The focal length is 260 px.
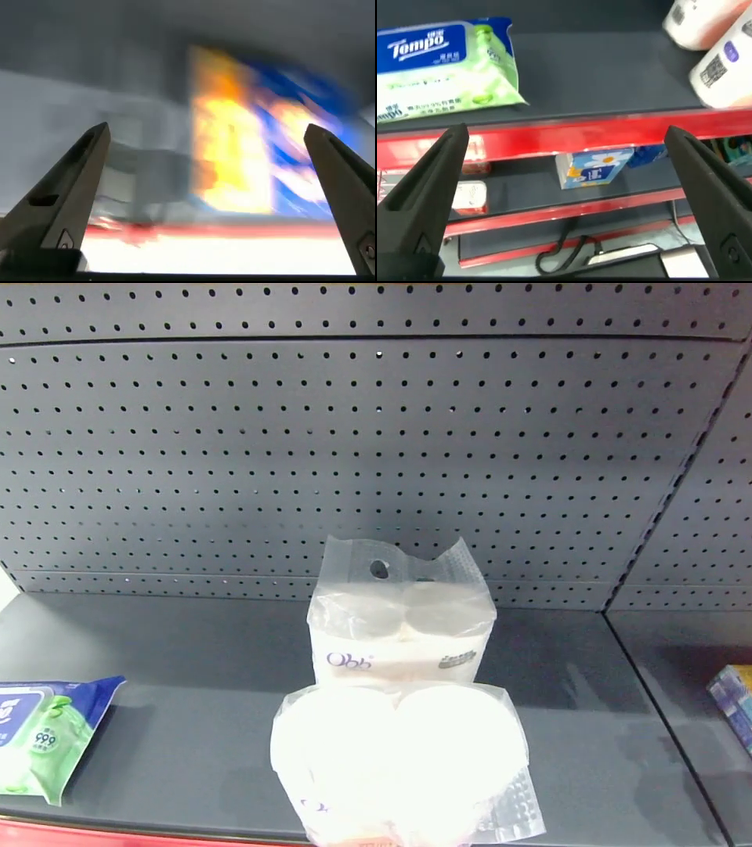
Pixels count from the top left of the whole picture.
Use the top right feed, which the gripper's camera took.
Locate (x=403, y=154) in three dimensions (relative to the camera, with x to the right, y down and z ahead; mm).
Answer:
(-179, 15, 272)

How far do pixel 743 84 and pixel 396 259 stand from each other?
0.378m

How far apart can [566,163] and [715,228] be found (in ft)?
1.759

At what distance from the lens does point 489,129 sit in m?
0.285

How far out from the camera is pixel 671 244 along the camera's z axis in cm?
126.1

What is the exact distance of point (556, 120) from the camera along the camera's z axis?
1.004 ft

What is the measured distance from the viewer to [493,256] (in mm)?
1060

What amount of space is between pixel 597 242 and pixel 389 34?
1148 mm

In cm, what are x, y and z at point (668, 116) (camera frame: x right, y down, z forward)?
(13.4, -3.1, 34.0)

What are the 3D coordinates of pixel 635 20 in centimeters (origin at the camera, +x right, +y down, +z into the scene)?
(11.5, -19.6, 42.7)

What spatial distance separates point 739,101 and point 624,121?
152 mm

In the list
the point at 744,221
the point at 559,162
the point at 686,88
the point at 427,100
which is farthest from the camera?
the point at 559,162

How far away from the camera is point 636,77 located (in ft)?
1.213

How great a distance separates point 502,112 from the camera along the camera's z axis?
0.296 meters

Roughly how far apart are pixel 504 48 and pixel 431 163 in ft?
0.745

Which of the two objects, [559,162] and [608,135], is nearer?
[608,135]

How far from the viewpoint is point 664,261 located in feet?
1.075

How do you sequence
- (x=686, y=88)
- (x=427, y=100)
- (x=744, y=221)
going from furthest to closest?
(x=686, y=88) → (x=427, y=100) → (x=744, y=221)

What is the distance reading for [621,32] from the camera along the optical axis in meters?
0.408

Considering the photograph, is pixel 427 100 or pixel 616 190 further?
pixel 616 190

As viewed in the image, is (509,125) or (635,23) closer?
(509,125)

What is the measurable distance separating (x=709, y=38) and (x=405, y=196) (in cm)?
42.3

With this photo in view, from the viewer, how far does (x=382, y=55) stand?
0.810 feet
